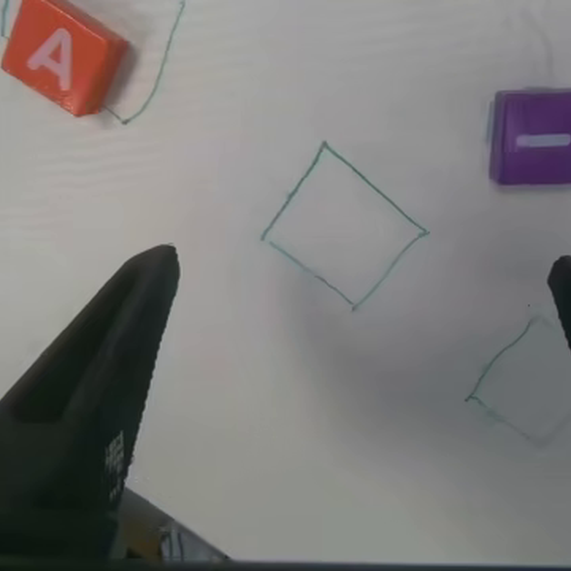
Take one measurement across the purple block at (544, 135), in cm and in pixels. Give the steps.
True span ≈ 3.0 cm
Edges: (544, 91), (544, 184)
Span in the image = 184 - 91 = 93 px
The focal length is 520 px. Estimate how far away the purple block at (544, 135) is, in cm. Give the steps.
Depth = focal length × true span / span in the image = 520 × 3.0 / 93 = 16.8 cm
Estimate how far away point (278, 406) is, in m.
0.241
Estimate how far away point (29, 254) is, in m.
0.218
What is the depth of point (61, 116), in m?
0.193
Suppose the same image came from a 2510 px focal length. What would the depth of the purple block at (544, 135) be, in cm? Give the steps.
Depth = focal length × true span / span in the image = 2510 × 3.0 / 93 = 81.0 cm
